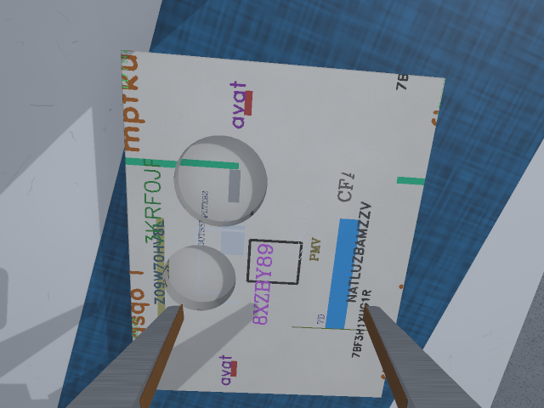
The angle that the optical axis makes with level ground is 75°.
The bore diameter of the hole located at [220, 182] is 0.04 m.
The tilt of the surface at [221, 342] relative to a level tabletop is 0°.
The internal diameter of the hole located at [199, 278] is 0.04 m.
